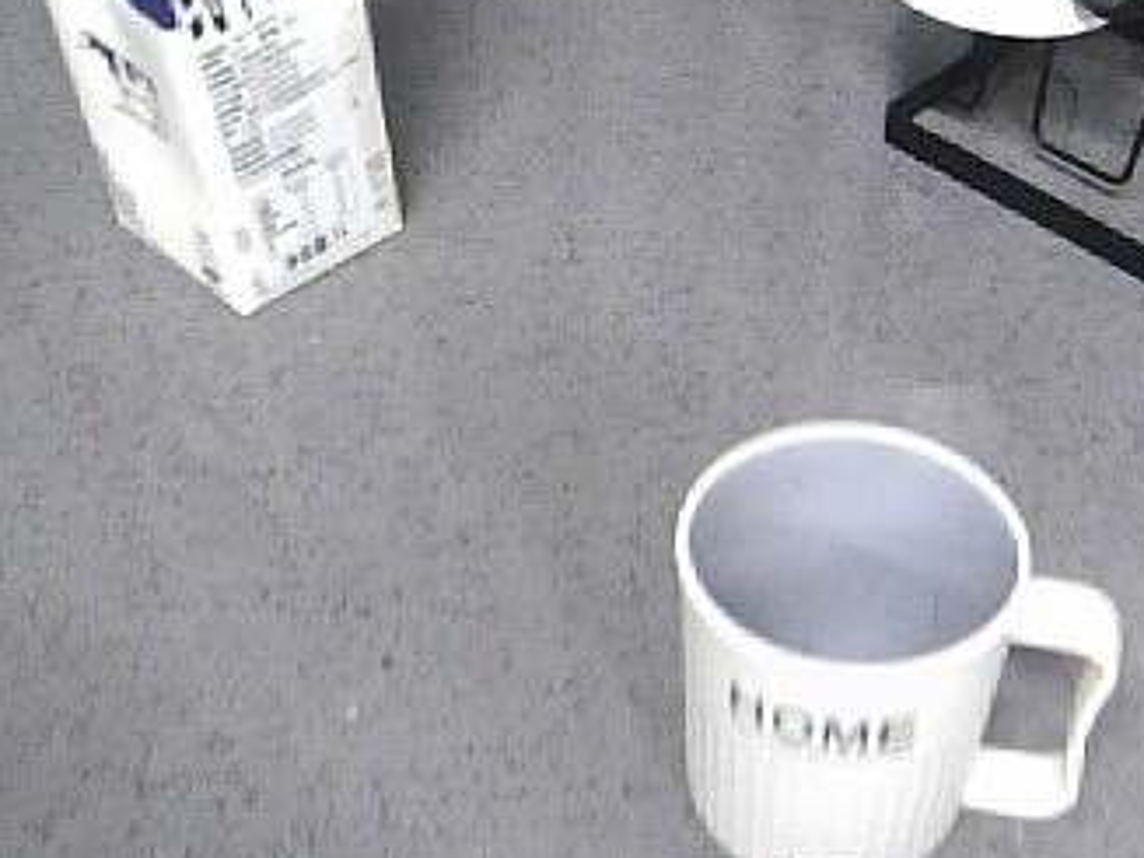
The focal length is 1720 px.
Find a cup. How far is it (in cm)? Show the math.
Location: (862, 590)
Opposite edges: (688, 658), (1118, 636)
Size in pixels = √((1118 − 688)² + (658 − 636)²) = 431 px
Physical size ≈ 10.1 cm
Distance = focal length × physical size ÷ size in pixels = 1720 × 10.1 ÷ 431 = 40.3 cm
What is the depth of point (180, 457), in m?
0.538
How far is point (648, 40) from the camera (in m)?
0.691
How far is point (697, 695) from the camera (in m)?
0.411
